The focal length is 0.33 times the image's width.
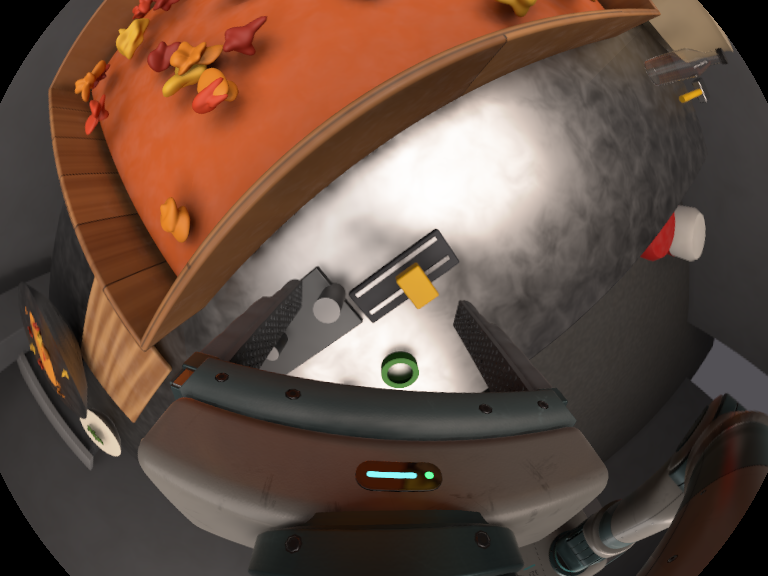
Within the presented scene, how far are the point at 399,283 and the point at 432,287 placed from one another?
4.2 centimetres

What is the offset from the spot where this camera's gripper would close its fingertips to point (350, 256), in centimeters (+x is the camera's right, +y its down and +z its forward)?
(-4.6, -5.9, 16.3)

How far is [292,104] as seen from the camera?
10.01 inches

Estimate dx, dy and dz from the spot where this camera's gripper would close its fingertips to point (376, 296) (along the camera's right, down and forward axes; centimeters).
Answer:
(-0.8, -0.1, 16.4)

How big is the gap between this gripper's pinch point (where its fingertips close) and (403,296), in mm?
168

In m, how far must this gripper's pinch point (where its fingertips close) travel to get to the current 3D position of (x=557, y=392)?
0.147

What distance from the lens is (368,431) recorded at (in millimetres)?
58

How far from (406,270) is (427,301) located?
0.158 ft

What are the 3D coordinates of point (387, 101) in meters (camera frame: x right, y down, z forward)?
(0.003, -0.150, 0.169)

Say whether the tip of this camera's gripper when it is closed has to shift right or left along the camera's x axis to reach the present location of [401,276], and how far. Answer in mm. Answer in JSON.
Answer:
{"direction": "right", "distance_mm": 25}

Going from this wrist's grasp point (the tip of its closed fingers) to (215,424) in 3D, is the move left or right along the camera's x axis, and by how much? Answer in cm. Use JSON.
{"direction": "left", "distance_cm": 3.8}

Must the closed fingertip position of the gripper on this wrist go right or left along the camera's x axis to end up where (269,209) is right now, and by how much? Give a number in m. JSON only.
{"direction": "left", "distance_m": 0.111}

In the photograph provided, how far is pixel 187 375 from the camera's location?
0.072 m

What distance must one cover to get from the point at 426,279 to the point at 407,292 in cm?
2.9

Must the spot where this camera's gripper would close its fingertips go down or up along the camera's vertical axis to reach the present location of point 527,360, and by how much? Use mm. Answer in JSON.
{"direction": "down", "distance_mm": 27}

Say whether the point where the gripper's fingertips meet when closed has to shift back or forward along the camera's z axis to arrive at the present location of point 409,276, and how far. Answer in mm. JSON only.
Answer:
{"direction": "forward", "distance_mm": 107}

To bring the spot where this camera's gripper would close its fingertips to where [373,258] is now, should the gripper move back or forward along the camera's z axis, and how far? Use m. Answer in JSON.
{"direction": "forward", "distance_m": 0.164}

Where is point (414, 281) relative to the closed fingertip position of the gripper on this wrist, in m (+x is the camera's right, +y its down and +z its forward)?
(0.041, -0.021, 0.110)

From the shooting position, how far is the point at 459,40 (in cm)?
22.4

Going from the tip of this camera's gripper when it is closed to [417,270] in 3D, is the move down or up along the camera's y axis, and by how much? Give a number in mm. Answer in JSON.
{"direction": "up", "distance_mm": 34}
